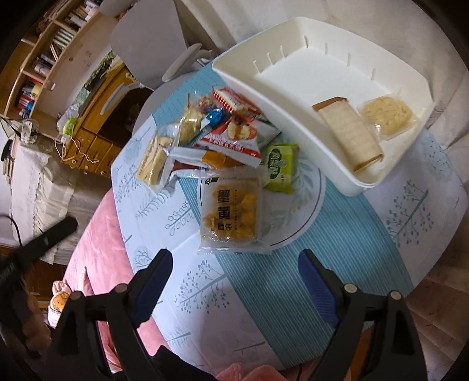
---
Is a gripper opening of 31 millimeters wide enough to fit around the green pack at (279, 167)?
No
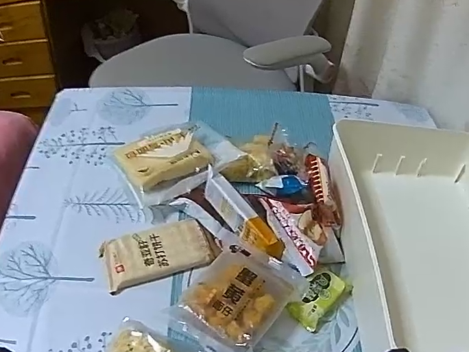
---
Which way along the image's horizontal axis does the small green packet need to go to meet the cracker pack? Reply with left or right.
left
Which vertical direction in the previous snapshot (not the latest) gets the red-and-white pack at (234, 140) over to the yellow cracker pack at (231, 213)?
down
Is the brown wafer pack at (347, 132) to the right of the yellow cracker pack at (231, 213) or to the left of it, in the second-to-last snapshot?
right
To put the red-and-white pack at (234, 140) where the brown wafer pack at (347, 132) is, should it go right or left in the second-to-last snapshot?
right
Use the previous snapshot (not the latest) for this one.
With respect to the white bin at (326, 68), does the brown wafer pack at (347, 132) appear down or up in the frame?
down
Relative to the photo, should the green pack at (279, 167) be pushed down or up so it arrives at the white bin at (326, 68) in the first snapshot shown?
up
